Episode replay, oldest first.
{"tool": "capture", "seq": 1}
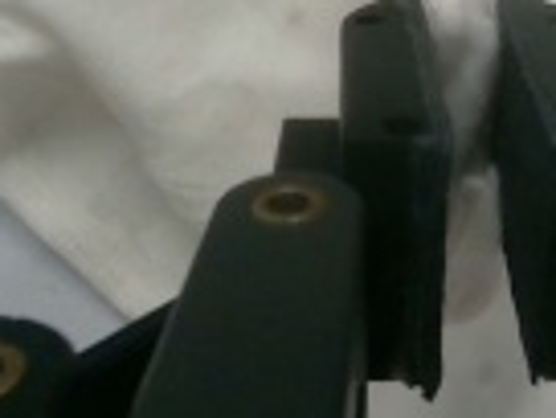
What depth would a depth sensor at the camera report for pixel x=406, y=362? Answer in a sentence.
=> The depth is 9.2 cm.
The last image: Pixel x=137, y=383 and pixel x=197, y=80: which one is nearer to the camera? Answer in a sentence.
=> That's pixel x=137, y=383.
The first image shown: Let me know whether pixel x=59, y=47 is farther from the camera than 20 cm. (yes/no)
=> No
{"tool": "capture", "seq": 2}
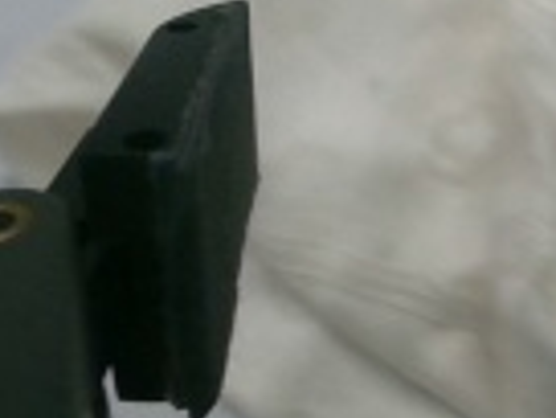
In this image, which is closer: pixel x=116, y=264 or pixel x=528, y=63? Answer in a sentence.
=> Pixel x=116, y=264 is closer.
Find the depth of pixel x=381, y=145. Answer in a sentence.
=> It's about 16.3 cm away.
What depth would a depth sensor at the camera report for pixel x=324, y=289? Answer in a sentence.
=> I'd estimate 15.6 cm.
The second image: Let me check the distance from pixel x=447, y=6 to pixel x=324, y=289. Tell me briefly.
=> Approximately 6.3 cm.
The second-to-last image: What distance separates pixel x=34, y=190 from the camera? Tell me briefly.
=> Around 15.2 cm.
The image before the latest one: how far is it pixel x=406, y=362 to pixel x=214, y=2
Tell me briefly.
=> About 7.3 cm, straight-line.
